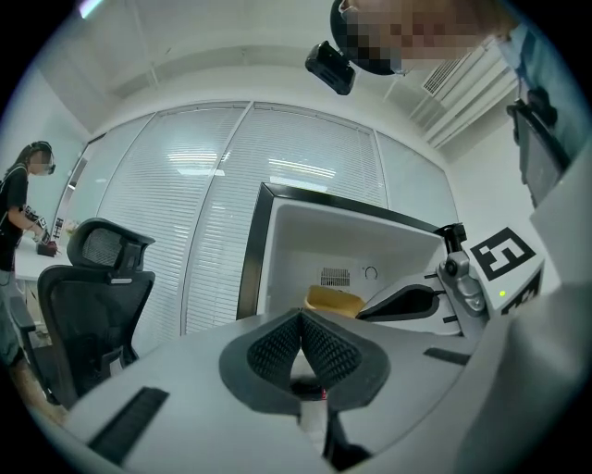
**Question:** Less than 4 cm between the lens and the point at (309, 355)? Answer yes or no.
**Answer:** no

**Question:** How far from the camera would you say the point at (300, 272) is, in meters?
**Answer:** It's about 0.365 m away.

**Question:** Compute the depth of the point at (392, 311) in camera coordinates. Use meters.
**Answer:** 0.146 m.

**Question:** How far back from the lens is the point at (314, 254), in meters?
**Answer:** 0.380 m from the camera.

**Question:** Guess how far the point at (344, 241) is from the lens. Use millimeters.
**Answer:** About 287 mm from the camera.

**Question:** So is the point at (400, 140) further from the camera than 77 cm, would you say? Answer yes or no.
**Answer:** yes

